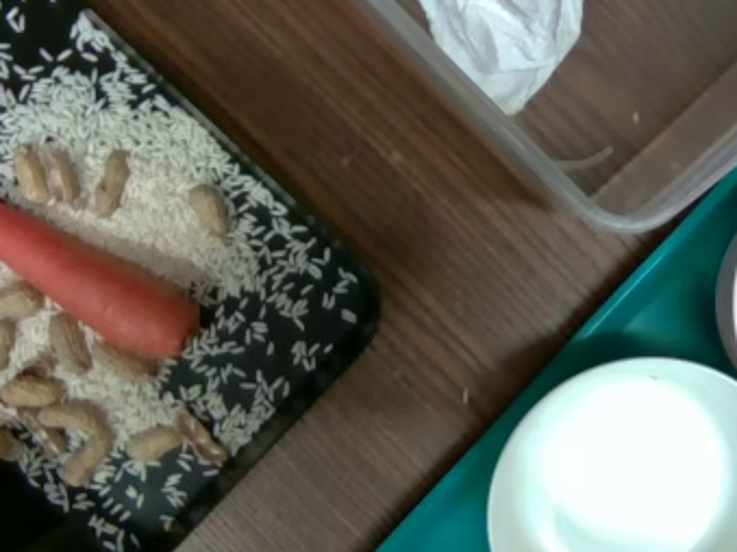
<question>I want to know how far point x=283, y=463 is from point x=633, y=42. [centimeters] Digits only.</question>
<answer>23.4</answer>
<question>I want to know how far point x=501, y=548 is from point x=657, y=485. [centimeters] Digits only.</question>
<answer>7.6</answer>
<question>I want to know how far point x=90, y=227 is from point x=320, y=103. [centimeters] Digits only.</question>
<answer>10.8</answer>
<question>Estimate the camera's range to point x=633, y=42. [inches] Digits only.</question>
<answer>11.4</answer>
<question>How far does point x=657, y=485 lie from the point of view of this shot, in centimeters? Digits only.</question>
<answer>27.9</answer>
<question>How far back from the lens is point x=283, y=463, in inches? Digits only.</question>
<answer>12.2</answer>
